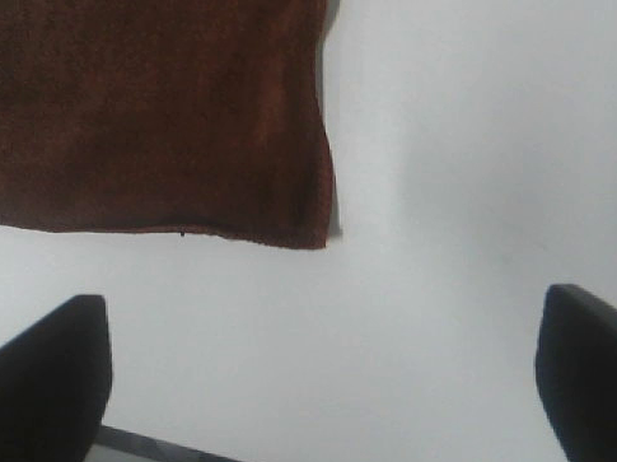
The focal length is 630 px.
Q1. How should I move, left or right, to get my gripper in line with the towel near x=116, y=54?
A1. left

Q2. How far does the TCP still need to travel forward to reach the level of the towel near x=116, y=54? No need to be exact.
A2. about 14 centimetres

